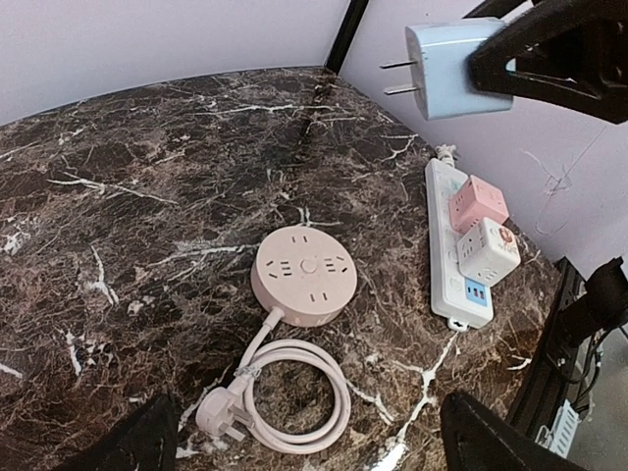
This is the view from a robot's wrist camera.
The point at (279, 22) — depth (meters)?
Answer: I'd say 0.606m.
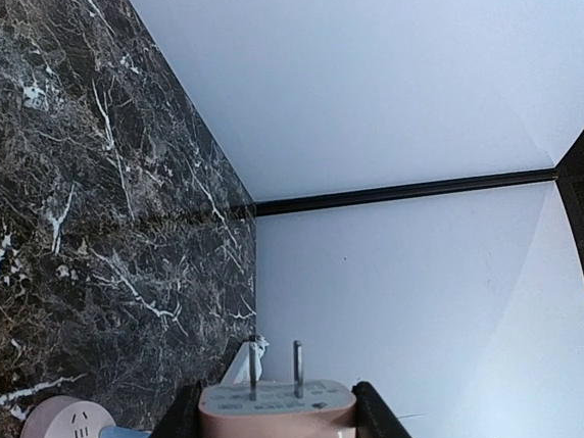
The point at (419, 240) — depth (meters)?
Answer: I'd say 0.914m.
